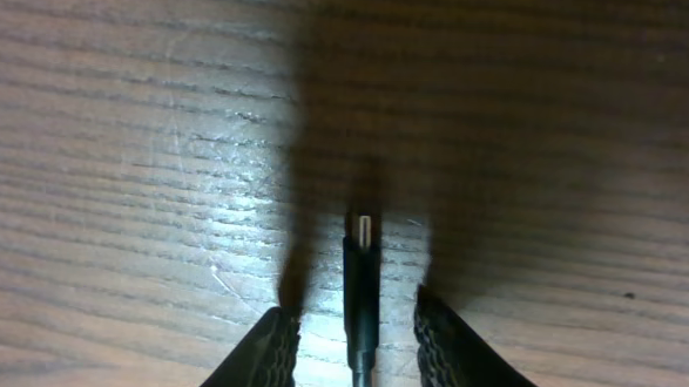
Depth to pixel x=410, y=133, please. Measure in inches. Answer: 2.9 in
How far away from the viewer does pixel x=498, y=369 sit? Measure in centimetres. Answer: 6.2 cm
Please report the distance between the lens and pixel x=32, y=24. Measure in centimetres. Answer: 7.1 cm
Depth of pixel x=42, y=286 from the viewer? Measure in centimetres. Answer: 10.0 cm
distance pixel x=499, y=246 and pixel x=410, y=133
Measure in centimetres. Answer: 3.3 cm
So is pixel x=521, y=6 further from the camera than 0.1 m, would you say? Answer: No
